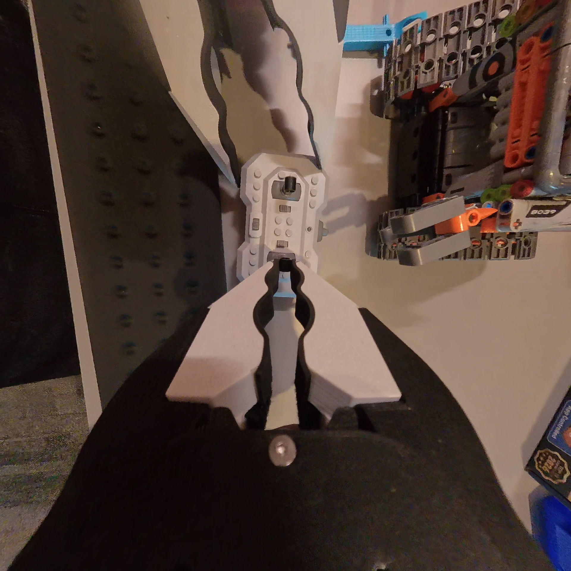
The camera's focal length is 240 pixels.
Input: Between pixel x=382, y=272 and pixel x=7, y=220, how far is it, in centimeters?
Output: about 29.3cm
Input: Between pixel x=216, y=293 and pixel x=326, y=16, how far is it, in centimeters?
Output: about 16.8cm
Input: Between pixel x=503, y=407 and pixel x=357, y=249, how far is it, in centimeters?
Output: about 24.5cm
Input: Find the distance between pixel x=216, y=293 and the camera. I need it in centimeters.
Output: about 19.1cm
Input: is pixel x=326, y=16 closer than 20cm to the camera
Output: yes
Input: Can you tell how far pixel x=7, y=220 is from the camera, in centimeters?
Output: about 16.8cm
Input: Less than 11cm between the lens and pixel x=382, y=272?
Output: no
Input: Is pixel x=503, y=407 nearer to the camera than pixel x=357, y=249, or the other way round?
Output: pixel x=357, y=249
